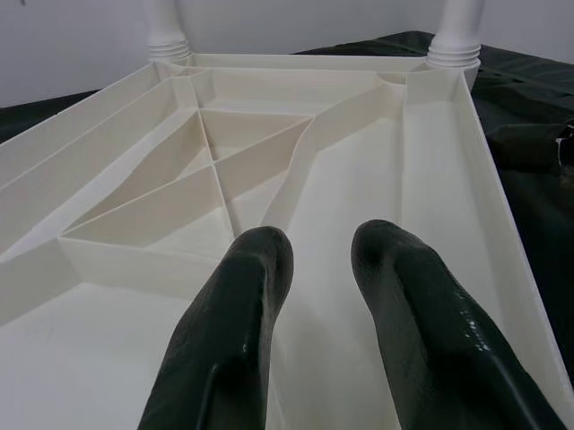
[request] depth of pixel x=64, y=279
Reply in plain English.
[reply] It's 16.7 cm away.
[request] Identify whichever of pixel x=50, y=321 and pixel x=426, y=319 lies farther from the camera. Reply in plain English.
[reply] Pixel x=50, y=321 is farther.
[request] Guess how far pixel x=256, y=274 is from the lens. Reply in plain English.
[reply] The depth is 6.8 cm.
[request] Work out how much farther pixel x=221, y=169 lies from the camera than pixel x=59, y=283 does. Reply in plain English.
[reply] Just about 4.9 cm.
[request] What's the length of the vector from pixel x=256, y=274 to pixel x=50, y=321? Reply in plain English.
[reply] Roughly 13.6 cm.
